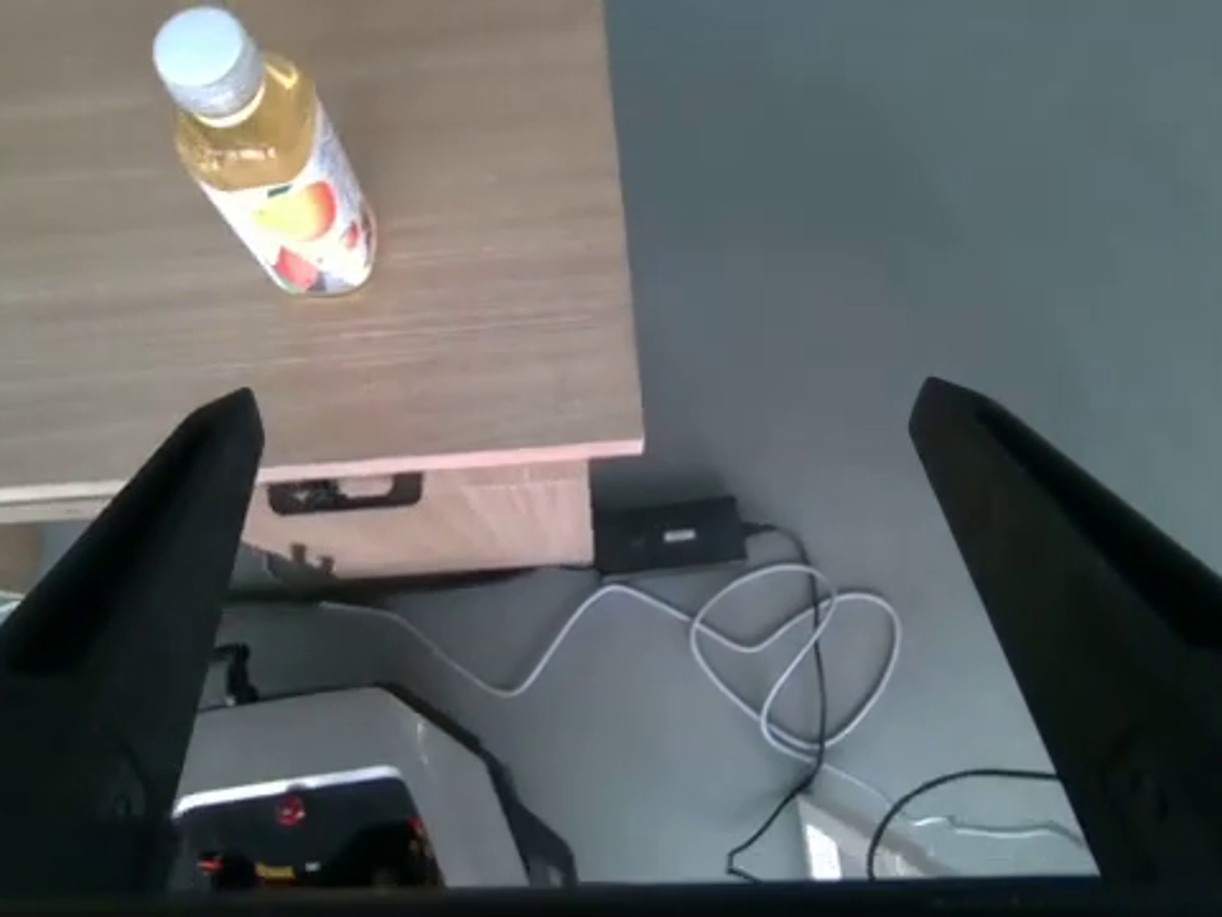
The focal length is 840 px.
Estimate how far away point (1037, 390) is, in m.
1.178
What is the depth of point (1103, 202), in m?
1.246
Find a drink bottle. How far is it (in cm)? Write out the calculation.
Location: (271, 156)
Opposite edges: (199, 184), (329, 120)
Size in the image = sqrt((329 - 199)^2 + (184 - 120)^2) = 145 px
Physical size: about 6.5 cm
Distance = focal length * physical size / size in the image = 840 * 6.5 / 145 = 37.7 cm
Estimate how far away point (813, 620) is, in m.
1.116
